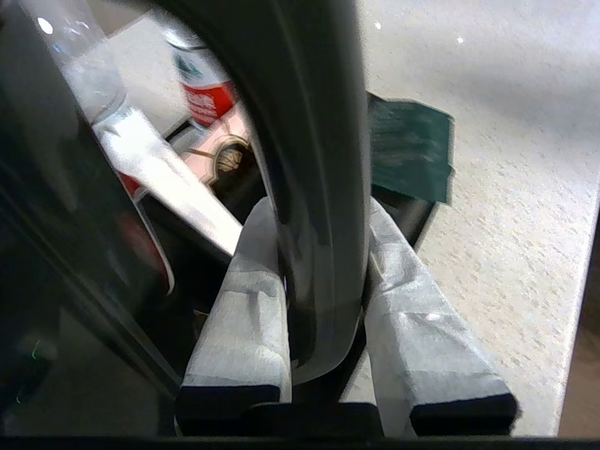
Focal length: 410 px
Query: What's the camera depth reading for the surface at (459, 300)?
A) 1003 mm
B) 509 mm
C) 258 mm
Result: C
Query: From this vantage point, how far off is the surface at (587, 119)?
A) 637 mm
B) 363 mm
C) 207 mm
D) 1116 mm
Result: B
Query: Estimate the true distance between the surface at (237, 361) and the surface at (505, 283).
A) 50 mm
B) 109 mm
C) 238 mm
Result: C
Query: How much distance separates the camera from the surface at (550, 31)?
A) 465 mm
B) 954 mm
C) 226 mm
Result: A
Query: Which has the lower depth value, the surface at (385, 34) or the surface at (399, 367)?
A) the surface at (399, 367)
B) the surface at (385, 34)
Result: A
